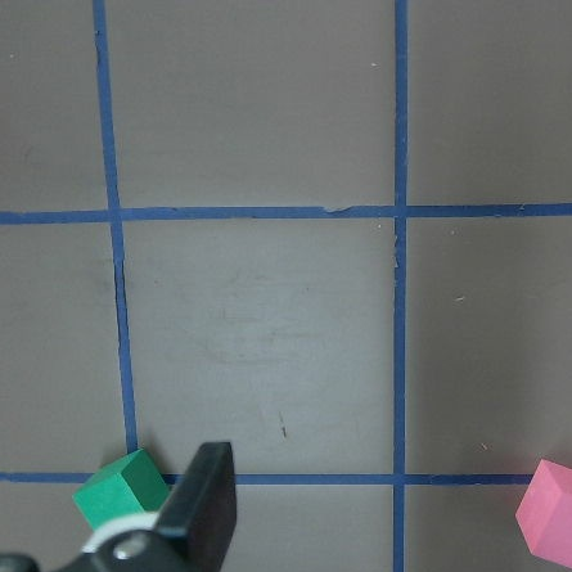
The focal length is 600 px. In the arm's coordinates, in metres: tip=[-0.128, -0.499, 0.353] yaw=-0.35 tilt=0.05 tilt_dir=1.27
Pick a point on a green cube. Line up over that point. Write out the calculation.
Green cube: at (130, 487)
Where the gripper would land: (395, 288)
Offset right in the picture ≈ -0.216 m
Offset up in the picture ≈ -0.151 m
Picture right, in the arm's axes = (cos(yaw), sin(yaw)) = (cos(-0.35), sin(-0.35)) = (0.939, -0.343)
Picture up, in the arm's axes = (-sin(yaw), cos(yaw)) = (0.343, 0.939)
Move = offset right × picture right + offset up × picture up = -0.216 × (0.939, -0.343) + (-0.151) × (0.343, 0.939) = (-0.255, -0.068) m
New position = tip + move = (-0.128, -0.499) + (-0.255, -0.068) = (-0.383, -0.567) m
Length of the move = √((-0.255)² + (-0.068)²) = 0.264 m
Lined up before moving (within 0.02 m)? 0.264 ≥ 0.02, so no
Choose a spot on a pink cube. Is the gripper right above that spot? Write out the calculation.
Pink cube: at (555, 517)
Where the gripper would land: (395, 288)
Offset right in the picture ≈ 0.122 m
Offset up in the picture ≈ -0.175 m
Picture right, in the arm's axes = (cos(yaw), sin(yaw)) = (cos(-0.35), sin(-0.35)) = (0.939, -0.343)
Picture up, in the arm's axes = (-sin(yaw), cos(yaw)) = (0.343, 0.939)
Move = offset right × picture right + offset up × picture up = 0.122 × (0.939, -0.343) + (-0.175) × (0.343, 0.939) = (0.055, -0.206) m
New position = tip + move = (-0.128, -0.499) + (0.055, -0.206) = (-0.073, -0.705) m
Length of the move = √(0.055² + (-0.206)²) = 0.213 m
Lined up (within 0.02 m)? 0.213 ≥ 0.02, so no
